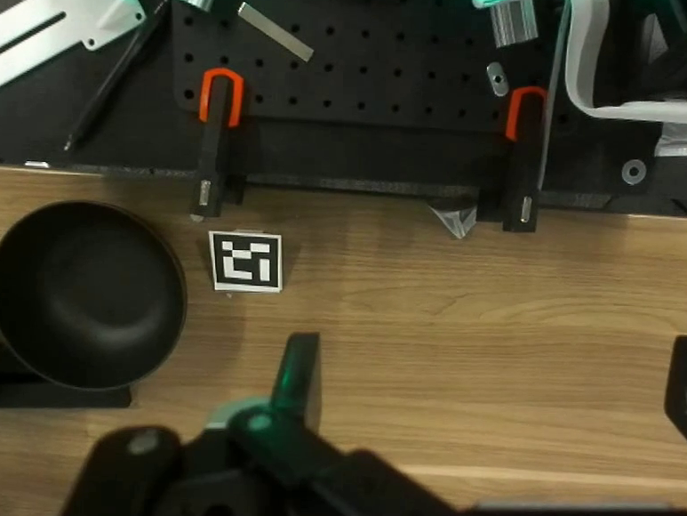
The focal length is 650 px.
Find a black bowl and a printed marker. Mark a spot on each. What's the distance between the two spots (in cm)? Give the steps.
Black bowl: at (87, 296), depth ≈ 62.8 cm
Printed marker: at (246, 262), depth ≈ 61.5 cm
Difference across the image ≈ 15.9 cm
Depth difference = 62.8 − 61.5 = 1.3 cm
Straight-line distance = √(difference across the image² + depth difference²) = √(15.9² + 1.3²) = 16.0 cm
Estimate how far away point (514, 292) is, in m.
0.648
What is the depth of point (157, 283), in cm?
62.6
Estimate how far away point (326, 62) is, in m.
0.472
